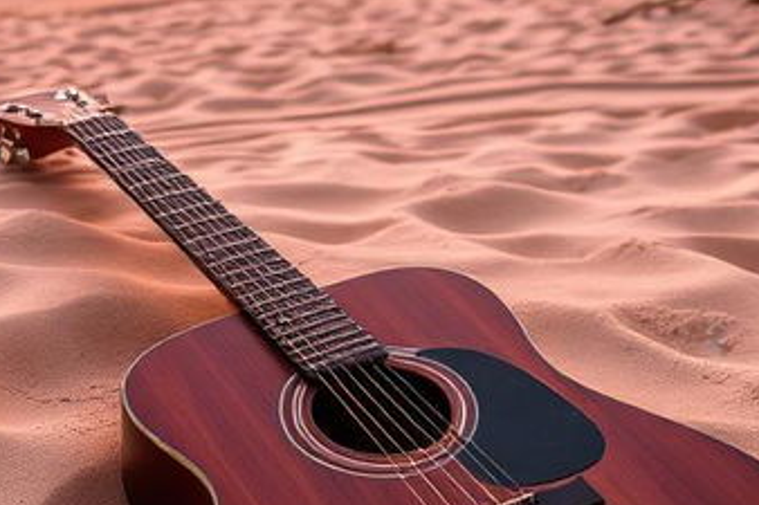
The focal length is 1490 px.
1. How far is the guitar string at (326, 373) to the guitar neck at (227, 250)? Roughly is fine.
12 inches
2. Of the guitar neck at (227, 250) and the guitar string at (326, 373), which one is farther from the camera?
the guitar neck
